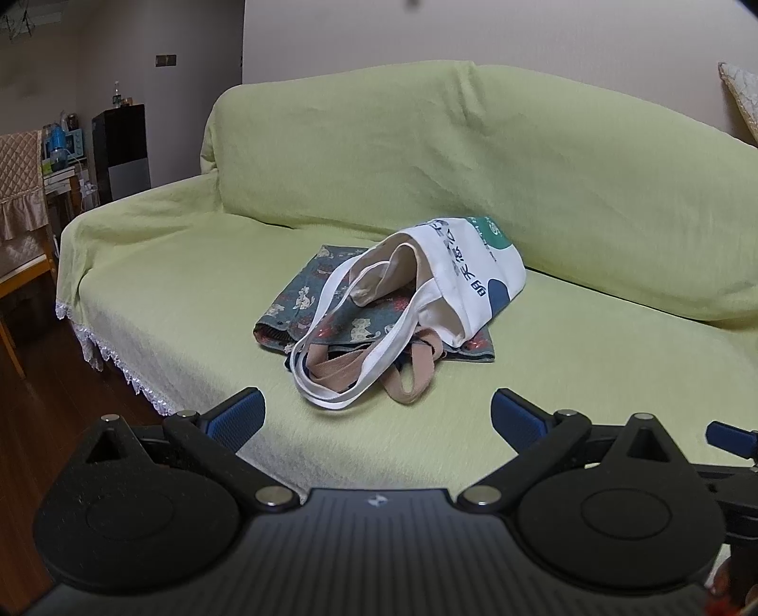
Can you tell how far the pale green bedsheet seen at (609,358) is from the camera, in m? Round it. about 0.47 metres
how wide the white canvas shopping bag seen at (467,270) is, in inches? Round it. about 7 inches
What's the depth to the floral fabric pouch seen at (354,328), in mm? about 483 millimetres
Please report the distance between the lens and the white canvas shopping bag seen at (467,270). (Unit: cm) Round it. about 53 centimetres
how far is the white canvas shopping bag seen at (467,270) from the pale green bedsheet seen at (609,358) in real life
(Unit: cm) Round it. about 27 centimetres
